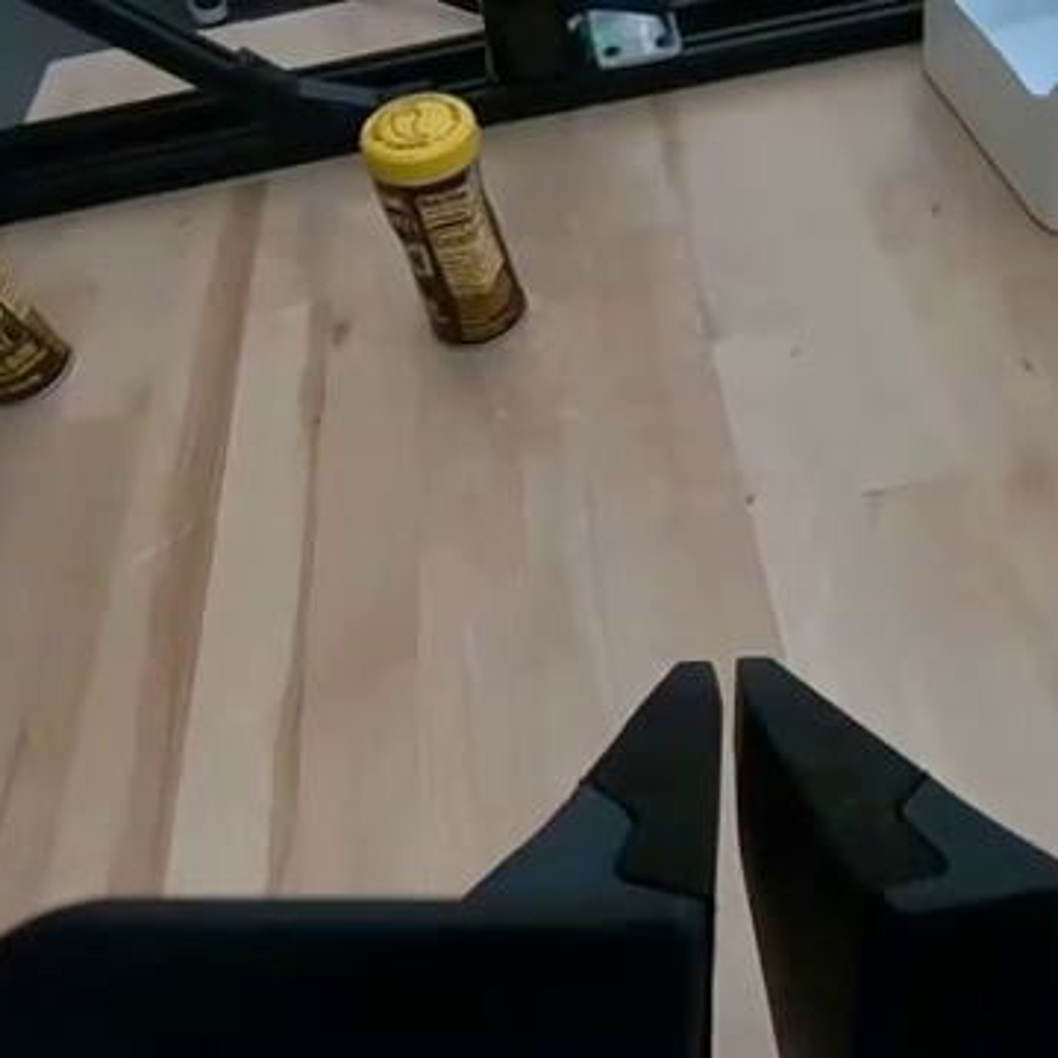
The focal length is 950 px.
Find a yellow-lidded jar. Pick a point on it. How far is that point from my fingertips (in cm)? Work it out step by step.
Where the fingertips would meet: at (722, 695), depth ≈ 10.9 cm
Yellow-lidded jar: at (421, 142), depth ≈ 38.6 cm
Ahead = object depth - fingertip depth = 38.6 - 10.9 = 27.7 cm
Right of the fingertips ≈ -9.5 cm
Down from the fingertips ≈ -17.8 cm
Distance = sqrt(ahead^2 + right^2 + down^2) = sqrt(27.7^2 + (-9.5)^2 + (-17.8)^2) = 34.3 cm
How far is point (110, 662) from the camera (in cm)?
39.3
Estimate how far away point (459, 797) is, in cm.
34.1
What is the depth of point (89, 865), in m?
0.345
